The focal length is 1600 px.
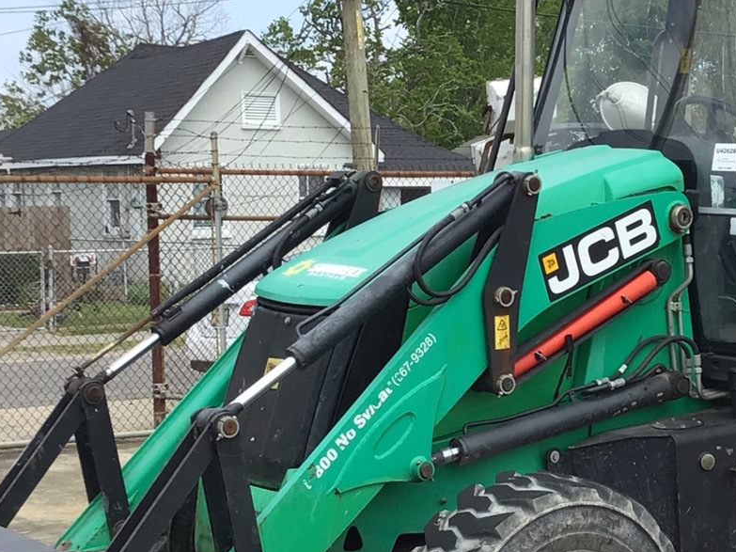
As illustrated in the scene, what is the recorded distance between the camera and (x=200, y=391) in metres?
5.85

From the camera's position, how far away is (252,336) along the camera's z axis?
5.54 metres

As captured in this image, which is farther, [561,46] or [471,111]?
[471,111]

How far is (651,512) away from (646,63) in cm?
168

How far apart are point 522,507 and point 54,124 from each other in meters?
30.9

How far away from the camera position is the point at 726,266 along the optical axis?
5539 millimetres

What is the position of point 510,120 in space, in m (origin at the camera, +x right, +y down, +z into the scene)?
(0.55, -0.60, 6.21)

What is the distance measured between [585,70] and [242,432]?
2017 millimetres

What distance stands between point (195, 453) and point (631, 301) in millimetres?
1675

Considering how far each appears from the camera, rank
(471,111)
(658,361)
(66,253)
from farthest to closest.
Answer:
(471,111) > (66,253) > (658,361)

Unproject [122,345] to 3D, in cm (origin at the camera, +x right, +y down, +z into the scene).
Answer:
(-214, 62, 1427)

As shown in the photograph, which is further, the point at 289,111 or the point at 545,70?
the point at 289,111

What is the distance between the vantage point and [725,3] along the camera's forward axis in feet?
18.7

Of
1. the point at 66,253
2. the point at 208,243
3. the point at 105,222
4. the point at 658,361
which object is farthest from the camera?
the point at 105,222

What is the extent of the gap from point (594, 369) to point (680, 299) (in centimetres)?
43

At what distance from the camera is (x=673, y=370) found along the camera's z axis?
5.55m

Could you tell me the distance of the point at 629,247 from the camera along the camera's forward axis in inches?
211

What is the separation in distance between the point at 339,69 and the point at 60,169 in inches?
494

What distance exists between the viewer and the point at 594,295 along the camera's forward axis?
17.6ft

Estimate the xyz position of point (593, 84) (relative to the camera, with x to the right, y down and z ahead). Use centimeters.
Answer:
(86, -74, 612)

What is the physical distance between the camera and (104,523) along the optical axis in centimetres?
547

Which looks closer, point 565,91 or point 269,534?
point 269,534

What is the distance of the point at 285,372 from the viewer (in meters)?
4.65
